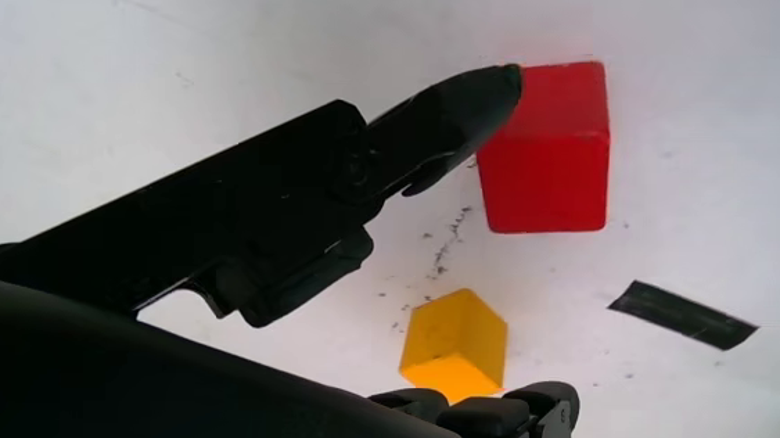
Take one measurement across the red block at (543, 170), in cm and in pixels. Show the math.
Real span ≈ 6.7 cm
Edge pixels: (541, 65), (545, 231)
Span in pixels = √((545 - 541)² + (231 - 65)²) = 166 px
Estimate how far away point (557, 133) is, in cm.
19.2
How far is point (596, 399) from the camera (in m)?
0.410
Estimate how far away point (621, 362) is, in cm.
36.7
